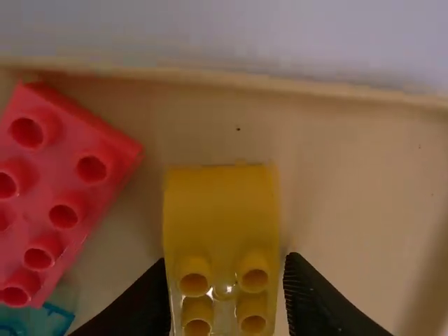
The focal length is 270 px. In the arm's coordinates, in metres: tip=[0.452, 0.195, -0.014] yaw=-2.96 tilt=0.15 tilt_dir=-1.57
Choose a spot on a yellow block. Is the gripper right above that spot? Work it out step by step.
Yellow block: pixel (220, 203)
Where the gripper would land: (231, 269)
Offset right in the image ≈ -0.003 m
Offset up in the image ≈ 0.034 m
Image right, in the arm's axes = (cos(yaw), sin(yaw)) = (cos(-2.96), sin(-2.96)) = (-0.984, -0.181)
Image up, in the arm's axes = (-sin(yaw), cos(yaw)) = (0.181, -0.984)
Move = offset right * image right + offset up * image up = -0.003 * (-0.984, -0.181) + 0.034 * (0.181, -0.984) = (0.009, -0.033) m
Goal = tip + move = (0.452, 0.195) + (0.009, -0.033) = (0.461, 0.162) m
Distance to move = sqrt(0.009^2 + (-0.033)^2) = 0.034 m
Lined up (within 0.02 m)? 0.034 >= 0.02, so no
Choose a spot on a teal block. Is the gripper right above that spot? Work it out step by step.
Teal block: pixel (45, 321)
Where the gripper would land: (231, 269)
Offset right in the image ≈ -0.065 m
Offset up in the image ≈ -0.017 m
Image right, in the arm's axes = (cos(yaw), sin(yaw)) = (cos(-2.96), sin(-2.96)) = (-0.984, -0.181)
Image up, in the arm's axes = (-sin(yaw), cos(yaw)) = (0.181, -0.984)
Move = offset right * image right + offset up * image up = -0.065 * (-0.984, -0.181) + (-0.017) * (0.181, -0.984) = (0.061, 0.028) m
Goal = tip + move = (0.452, 0.195) + (0.061, 0.028) = (0.513, 0.223) m
Distance to move = sqrt(0.061^2 + 0.028^2) = 0.067 m
Lined up (within 0.02 m)? 0.067 >= 0.02, so no
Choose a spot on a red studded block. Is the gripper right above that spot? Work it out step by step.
Red studded block: pixel (64, 199)
Where the gripper would land: (231, 269)
Offset right in the image ≈ -0.043 m
Offset up in the image ≈ 0.034 m
Image right, in the arm's axes = (cos(yaw), sin(yaw)) = (cos(-2.96), sin(-2.96)) = (-0.984, -0.181)
Image up, in the arm's axes = (-sin(yaw), cos(yaw)) = (0.181, -0.984)
Move = offset right * image right + offset up * image up = -0.043 * (-0.984, -0.181) + 0.034 * (0.181, -0.984) = (0.048, -0.026) m
Goal = tip + move = (0.452, 0.195) + (0.048, -0.026) = (0.500, 0.169) m
Distance to move = sqrt(0.048^2 + (-0.026)^2) = 0.055 m
Lined up (within 0.02 m)? 0.055 >= 0.02, so no
